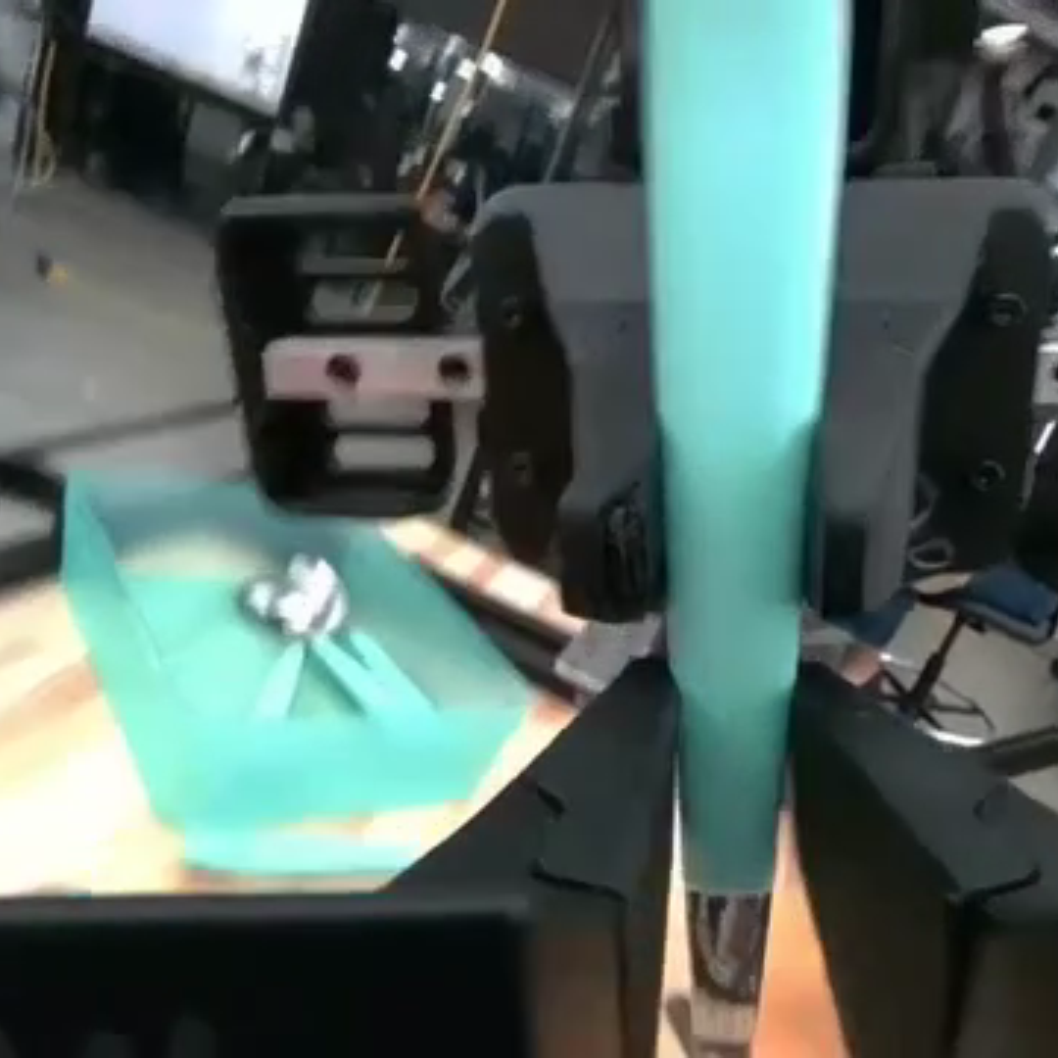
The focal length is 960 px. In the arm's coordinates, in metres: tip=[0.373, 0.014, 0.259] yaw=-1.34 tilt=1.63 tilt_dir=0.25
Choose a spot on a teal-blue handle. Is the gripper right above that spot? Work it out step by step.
Teal-blue handle: pixel (718, 383)
Spot straight below the gripper: (729, 703)
Gap right in the image ≈ -0.020 m
Gap up in the image ≈ -0.018 m (as if seen from straight overhead; perspective puts the point's pixel above the landing spot)
Image right, in the arm's axes = (cos(yaw), sin(yaw)) = (cos(-1.34), sin(-1.34)) = (0.229, -0.973)
Image up, in the arm's axes = (-sin(yaw), cos(yaw)) = (0.973, 0.229)
Move = gap right * image right + gap up * image up = -0.020 * (0.229, -0.973) + (-0.018) * (0.973, 0.229) = (-0.022, 0.015) m
Goal = tip + move = (0.373, 0.014) + (-0.022, 0.015) = (0.351, 0.029) m
Distance to move = sqrt((-0.022)^2 + 0.015^2) = 0.027 m
Lined up (within 0.02 m)? 0.027 >= 0.02, so no
